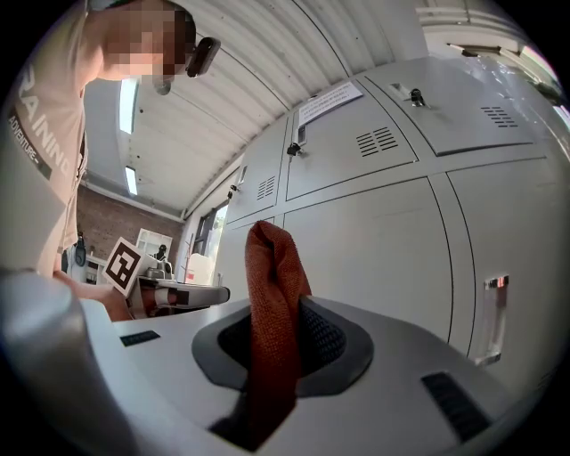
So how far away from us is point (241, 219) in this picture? ~41.4 centimeters
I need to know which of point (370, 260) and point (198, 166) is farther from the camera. Point (198, 166)
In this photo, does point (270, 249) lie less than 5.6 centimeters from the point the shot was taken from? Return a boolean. False
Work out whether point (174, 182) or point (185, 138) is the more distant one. Point (174, 182)
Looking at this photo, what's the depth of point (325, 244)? ~21.0 centimeters
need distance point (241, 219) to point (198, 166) ~260.8 centimeters
